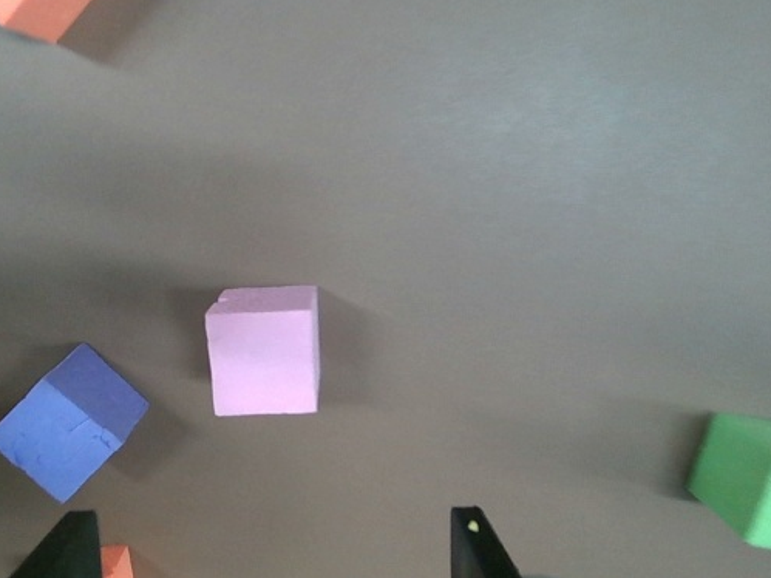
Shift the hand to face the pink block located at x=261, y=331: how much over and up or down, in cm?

Move 1.8 centimetres left and 2.2 centimetres up.

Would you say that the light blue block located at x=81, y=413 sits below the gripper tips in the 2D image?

No.

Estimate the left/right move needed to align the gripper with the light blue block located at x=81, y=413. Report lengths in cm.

For the light blue block located at x=81, y=413: 12.6 centimetres left.

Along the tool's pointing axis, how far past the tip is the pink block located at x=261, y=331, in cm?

Still 17.2 centimetres.

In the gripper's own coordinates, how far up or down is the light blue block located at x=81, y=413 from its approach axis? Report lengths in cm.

The TCP, moving up or down in the gripper's own frame to center on the light blue block located at x=81, y=413, needs to go 2.9 centimetres down.

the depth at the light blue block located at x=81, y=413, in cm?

Close to 35.1 centimetres.

